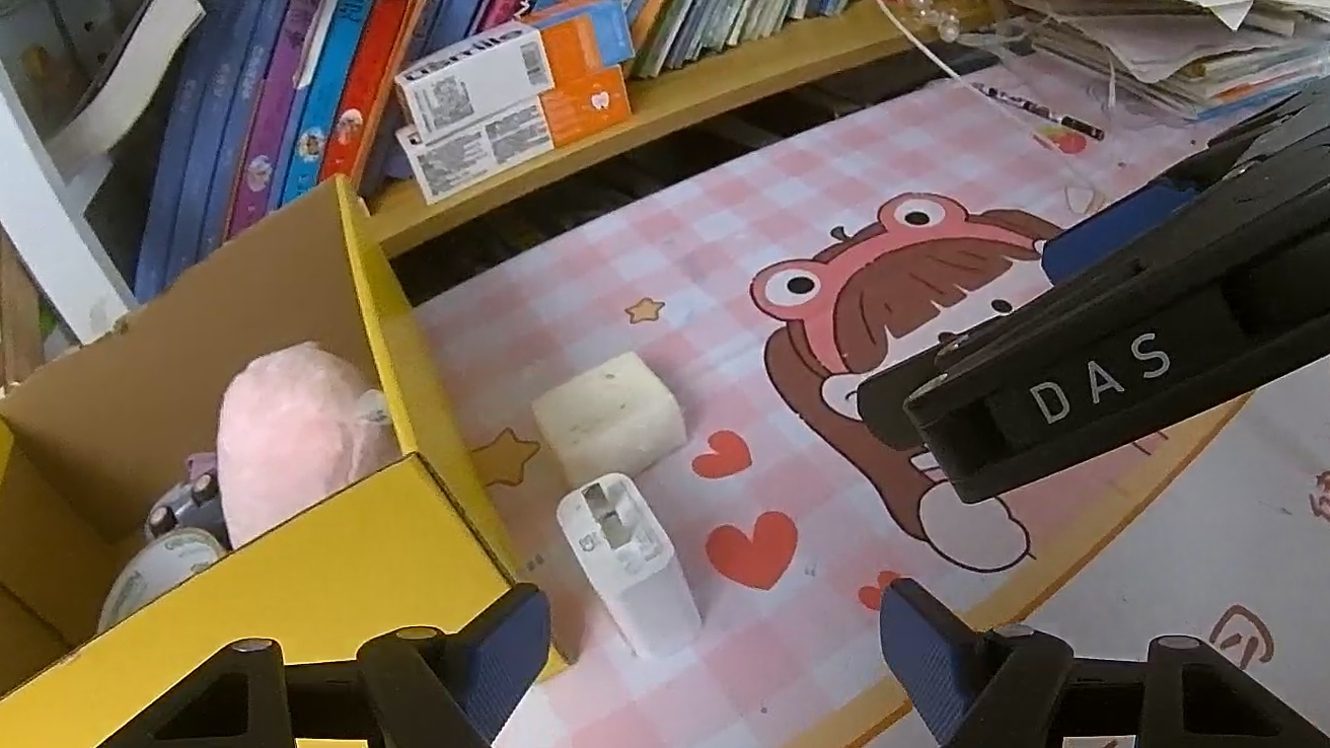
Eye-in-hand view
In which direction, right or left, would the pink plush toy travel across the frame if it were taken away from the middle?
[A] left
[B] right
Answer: [A]
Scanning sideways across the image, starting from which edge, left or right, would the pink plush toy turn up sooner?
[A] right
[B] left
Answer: [B]
